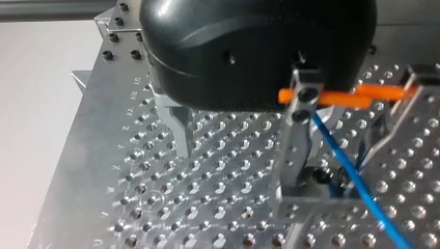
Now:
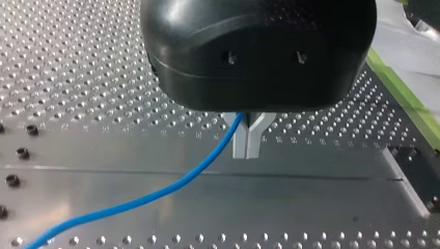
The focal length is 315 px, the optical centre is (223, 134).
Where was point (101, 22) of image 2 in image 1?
out of view
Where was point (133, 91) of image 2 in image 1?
out of view
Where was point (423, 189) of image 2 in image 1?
out of view
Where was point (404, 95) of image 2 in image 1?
out of view
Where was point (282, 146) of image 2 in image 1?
out of view
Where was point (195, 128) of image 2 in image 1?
out of view
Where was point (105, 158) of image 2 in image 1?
[418, 14]
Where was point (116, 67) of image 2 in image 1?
out of view
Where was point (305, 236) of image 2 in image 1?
out of view
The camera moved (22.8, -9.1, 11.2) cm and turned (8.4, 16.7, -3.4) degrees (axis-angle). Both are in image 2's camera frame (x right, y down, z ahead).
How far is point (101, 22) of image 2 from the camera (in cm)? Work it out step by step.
Match in image 1: out of view, so can't triangulate
Depth: about 48.2 cm
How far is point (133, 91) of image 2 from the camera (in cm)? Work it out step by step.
Match in image 1: out of view, so can't triangulate
Depth: about 38.9 cm
